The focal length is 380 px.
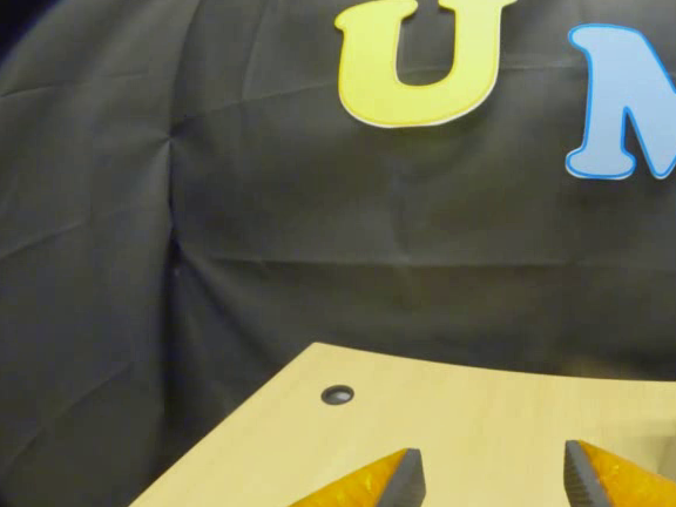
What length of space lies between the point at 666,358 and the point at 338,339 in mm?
688

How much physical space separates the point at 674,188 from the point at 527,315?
374 millimetres

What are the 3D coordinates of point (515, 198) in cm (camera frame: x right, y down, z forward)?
(28.9, -10.9, 56.8)

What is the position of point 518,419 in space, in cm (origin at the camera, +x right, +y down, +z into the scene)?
(23.3, 26.4, 42.8)

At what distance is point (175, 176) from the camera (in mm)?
931

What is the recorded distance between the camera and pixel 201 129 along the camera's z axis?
859 millimetres

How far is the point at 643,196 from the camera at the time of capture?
0.451 m

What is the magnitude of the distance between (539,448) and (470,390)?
0.166 meters

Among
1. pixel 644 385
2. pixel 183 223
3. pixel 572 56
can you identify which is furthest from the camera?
pixel 183 223

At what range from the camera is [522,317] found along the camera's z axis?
1.983 feet

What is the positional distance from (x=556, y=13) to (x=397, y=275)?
0.641 meters

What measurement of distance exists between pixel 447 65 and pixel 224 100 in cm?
51.5

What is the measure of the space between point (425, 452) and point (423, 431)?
0.141ft

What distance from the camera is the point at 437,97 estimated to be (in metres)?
0.596

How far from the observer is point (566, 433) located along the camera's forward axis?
14.67 inches

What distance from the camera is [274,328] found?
0.888 m

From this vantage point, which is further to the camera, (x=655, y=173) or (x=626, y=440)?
(x=655, y=173)

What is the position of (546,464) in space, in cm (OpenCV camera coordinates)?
(22.6, 29.3, 33.4)

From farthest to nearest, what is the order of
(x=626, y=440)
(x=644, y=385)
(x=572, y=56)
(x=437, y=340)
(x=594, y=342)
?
(x=437, y=340) > (x=594, y=342) > (x=572, y=56) > (x=644, y=385) > (x=626, y=440)

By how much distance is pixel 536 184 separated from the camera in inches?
21.46

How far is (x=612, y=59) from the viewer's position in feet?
1.423

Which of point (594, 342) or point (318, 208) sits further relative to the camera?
point (318, 208)

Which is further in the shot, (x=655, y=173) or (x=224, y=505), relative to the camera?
(x=655, y=173)
